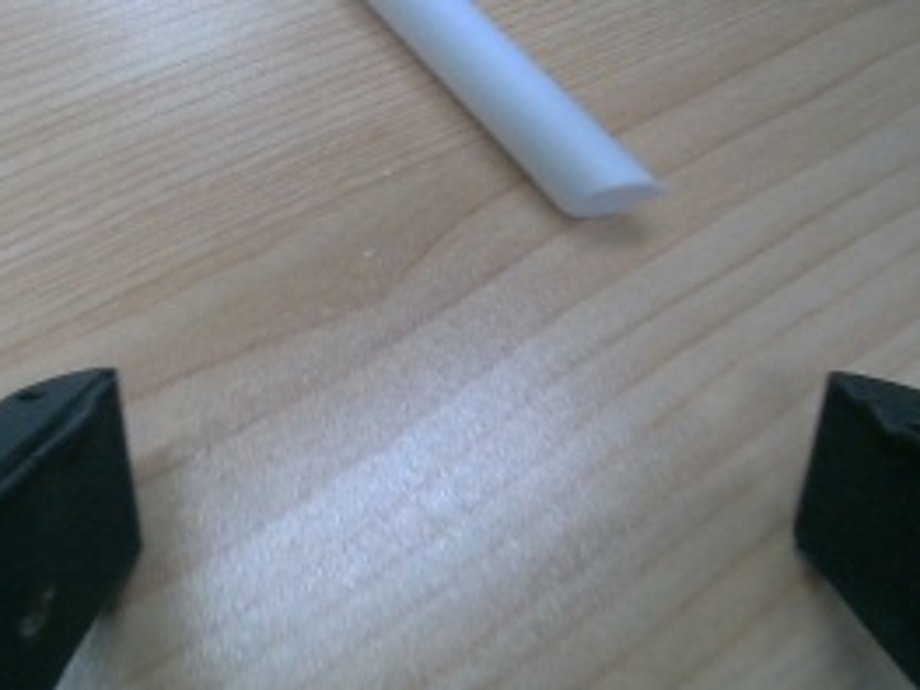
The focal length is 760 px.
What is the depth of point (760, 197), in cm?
12.3
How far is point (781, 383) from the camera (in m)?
0.110
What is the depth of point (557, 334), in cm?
11.2
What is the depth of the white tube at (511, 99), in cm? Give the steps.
Real size ≈ 1.2 cm
Opposite edges: (487, 124), (542, 70)
Apparent size = √((542 − 487)² + (124 − 70)²) = 77 px
Depth = focal length × real size / apparent size = 760 × 1.2 / 77 = 11.8 cm
